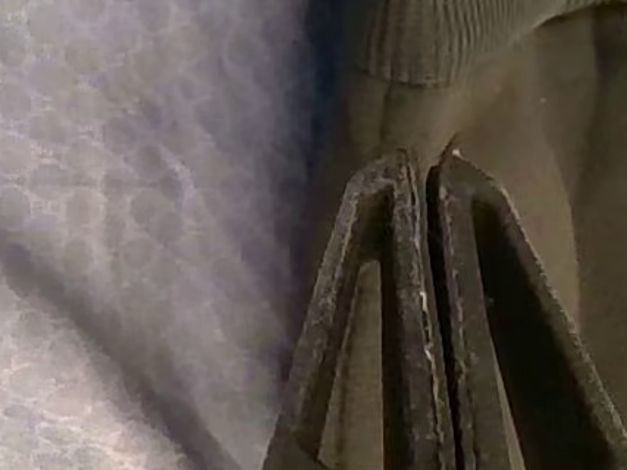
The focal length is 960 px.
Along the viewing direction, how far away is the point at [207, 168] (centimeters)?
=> Around 17.6 cm.
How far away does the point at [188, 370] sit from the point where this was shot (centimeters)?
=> 18.5 cm from the camera.
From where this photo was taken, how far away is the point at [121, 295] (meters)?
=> The camera is 0.172 m from the point at [121, 295].
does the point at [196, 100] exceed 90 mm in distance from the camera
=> yes
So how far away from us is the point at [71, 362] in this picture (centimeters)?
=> Approximately 16.2 cm.
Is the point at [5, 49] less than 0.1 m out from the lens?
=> no
